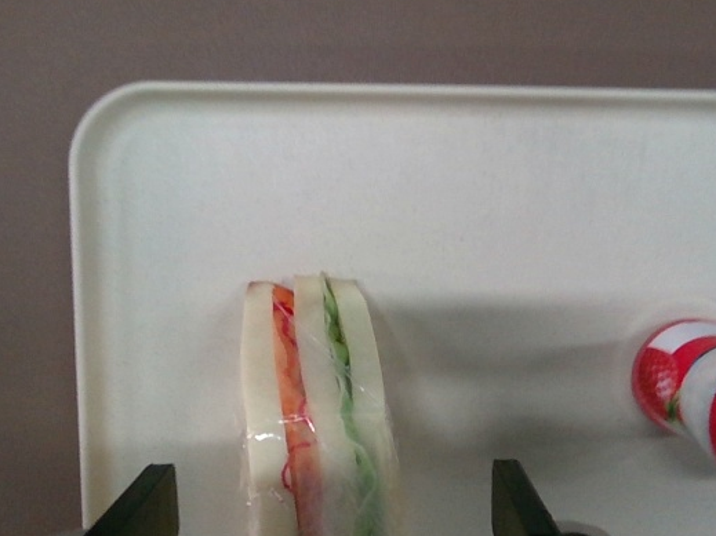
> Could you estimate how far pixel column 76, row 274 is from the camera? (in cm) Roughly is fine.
The depth is 22 cm.
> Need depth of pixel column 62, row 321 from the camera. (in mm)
The camera is 230 mm from pixel column 62, row 321.
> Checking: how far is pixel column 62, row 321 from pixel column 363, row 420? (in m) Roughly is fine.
Best guess: 0.14 m.
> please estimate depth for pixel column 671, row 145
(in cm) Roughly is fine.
I'd say 22 cm.
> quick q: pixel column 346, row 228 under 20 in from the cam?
Yes
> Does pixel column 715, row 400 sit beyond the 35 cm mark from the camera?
No
